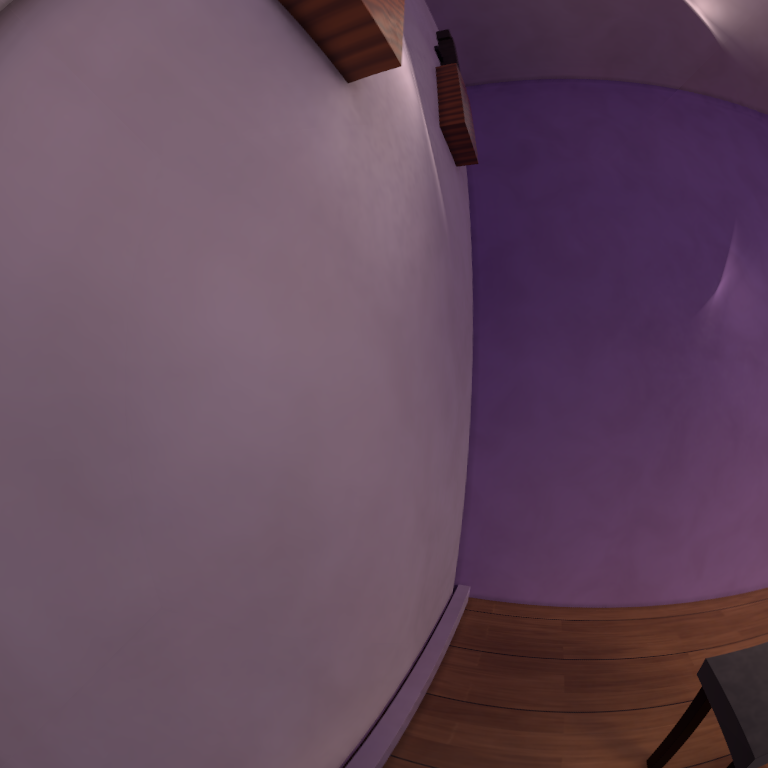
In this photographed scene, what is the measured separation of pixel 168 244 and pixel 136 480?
6.93 inches

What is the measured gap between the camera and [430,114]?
0.86 m

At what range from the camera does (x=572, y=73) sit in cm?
163.2

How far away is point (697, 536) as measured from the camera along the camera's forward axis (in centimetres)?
124.0

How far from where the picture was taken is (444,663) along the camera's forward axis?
1190 millimetres

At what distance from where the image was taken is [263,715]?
248 millimetres

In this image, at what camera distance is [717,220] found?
49.28 inches

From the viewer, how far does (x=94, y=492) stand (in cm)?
15.0

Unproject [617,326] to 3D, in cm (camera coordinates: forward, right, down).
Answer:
(161.5, 140.0, -34.5)

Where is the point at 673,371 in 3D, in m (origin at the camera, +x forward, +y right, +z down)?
(1.440, 1.733, -0.075)

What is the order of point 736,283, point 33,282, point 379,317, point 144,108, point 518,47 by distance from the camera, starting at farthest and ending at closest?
point 518,47
point 736,283
point 379,317
point 144,108
point 33,282

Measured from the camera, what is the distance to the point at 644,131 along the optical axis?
1461mm

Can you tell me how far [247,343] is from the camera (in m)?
0.28

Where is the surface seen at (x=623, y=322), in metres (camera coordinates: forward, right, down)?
(1.599, 1.440, -0.370)

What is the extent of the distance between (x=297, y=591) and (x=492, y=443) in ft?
5.68

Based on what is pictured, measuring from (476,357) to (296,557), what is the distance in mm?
1804

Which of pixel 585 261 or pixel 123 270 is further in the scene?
pixel 585 261

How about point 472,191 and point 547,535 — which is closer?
point 547,535

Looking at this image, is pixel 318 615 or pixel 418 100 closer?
pixel 318 615

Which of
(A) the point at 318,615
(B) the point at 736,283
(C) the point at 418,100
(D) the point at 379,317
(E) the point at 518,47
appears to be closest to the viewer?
(A) the point at 318,615

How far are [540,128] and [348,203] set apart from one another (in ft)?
8.46

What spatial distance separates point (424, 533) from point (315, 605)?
1.644ft

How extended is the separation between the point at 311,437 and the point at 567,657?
5.979 feet
